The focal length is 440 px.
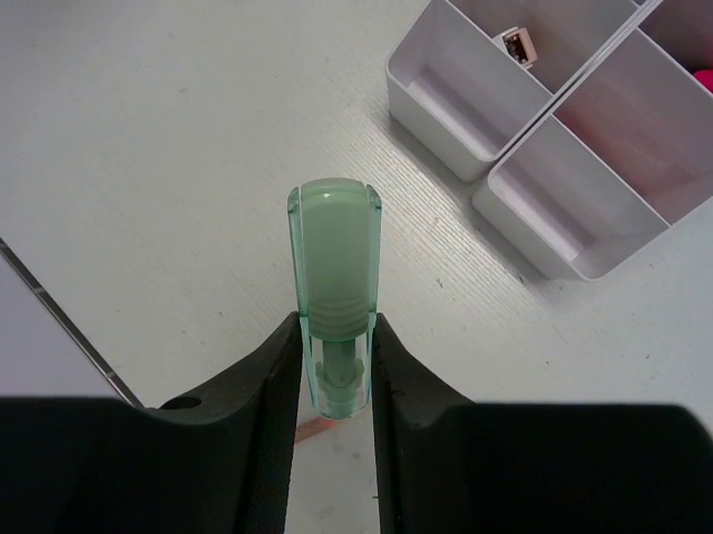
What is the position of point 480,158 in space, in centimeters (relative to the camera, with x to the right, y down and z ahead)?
(7.7, -7.1, 27.0)

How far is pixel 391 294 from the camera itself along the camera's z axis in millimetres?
343

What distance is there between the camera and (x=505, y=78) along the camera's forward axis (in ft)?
0.876

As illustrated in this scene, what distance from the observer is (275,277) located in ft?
1.151

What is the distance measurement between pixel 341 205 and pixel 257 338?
0.825 ft

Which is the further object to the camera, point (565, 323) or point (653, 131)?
point (565, 323)

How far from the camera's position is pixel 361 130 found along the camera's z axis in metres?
0.346

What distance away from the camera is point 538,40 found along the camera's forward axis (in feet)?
0.967

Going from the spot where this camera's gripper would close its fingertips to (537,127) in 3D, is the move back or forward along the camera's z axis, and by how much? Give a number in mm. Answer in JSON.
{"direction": "forward", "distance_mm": 99}

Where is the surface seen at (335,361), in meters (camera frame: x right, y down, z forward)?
(-0.007, 0.028, 0.141)

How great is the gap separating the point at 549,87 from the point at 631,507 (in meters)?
0.357

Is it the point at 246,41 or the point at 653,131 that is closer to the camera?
the point at 653,131

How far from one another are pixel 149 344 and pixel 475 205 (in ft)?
0.938

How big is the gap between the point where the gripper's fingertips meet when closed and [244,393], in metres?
0.071

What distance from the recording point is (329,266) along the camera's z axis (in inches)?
4.84

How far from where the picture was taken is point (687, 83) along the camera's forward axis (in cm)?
22.4

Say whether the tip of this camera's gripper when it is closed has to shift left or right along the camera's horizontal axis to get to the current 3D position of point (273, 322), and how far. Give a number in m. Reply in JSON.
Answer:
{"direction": "left", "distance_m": 0.061}

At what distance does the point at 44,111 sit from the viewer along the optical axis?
370mm

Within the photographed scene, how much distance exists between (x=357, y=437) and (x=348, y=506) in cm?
5.6

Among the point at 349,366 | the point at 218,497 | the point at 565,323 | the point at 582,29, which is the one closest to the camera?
the point at 218,497

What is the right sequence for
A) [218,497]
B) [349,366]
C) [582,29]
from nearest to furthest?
1. [218,497]
2. [349,366]
3. [582,29]

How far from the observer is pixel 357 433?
1.129 feet

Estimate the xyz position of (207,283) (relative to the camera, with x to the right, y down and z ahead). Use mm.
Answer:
(-122, 8, 356)

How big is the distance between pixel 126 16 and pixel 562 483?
458 millimetres

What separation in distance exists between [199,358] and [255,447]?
12.07 inches

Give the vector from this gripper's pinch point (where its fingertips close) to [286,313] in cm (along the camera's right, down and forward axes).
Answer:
(-5.0, 1.5, 20.0)
